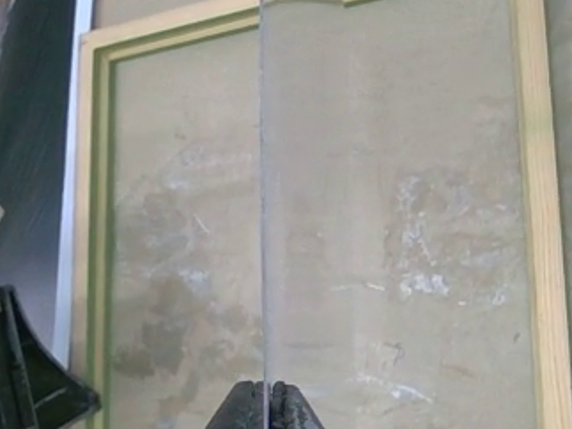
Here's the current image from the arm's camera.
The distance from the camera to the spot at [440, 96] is 19 inches.
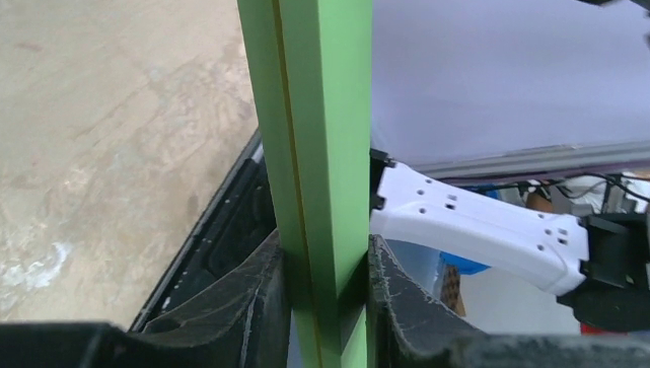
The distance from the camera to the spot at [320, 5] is 3 inches.
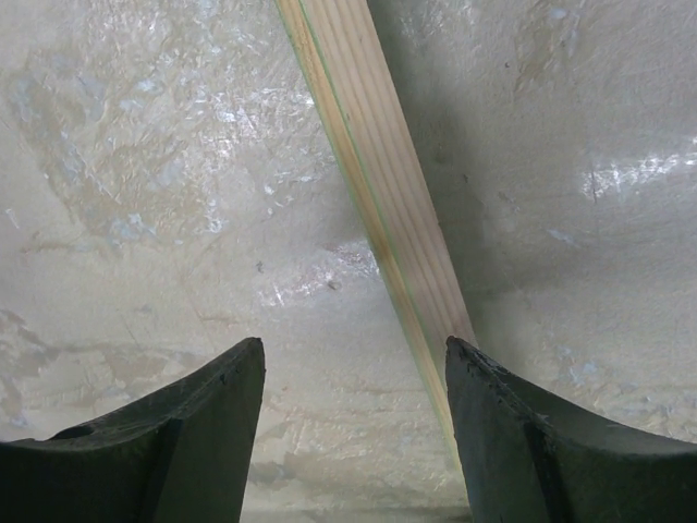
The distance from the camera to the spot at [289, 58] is 6 inches.
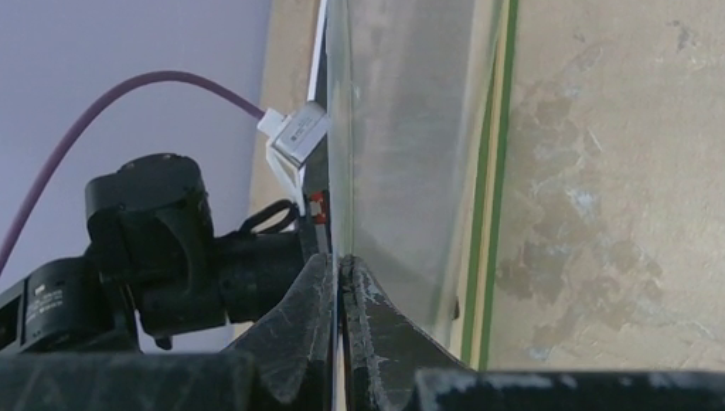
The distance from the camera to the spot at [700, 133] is 12 inches.
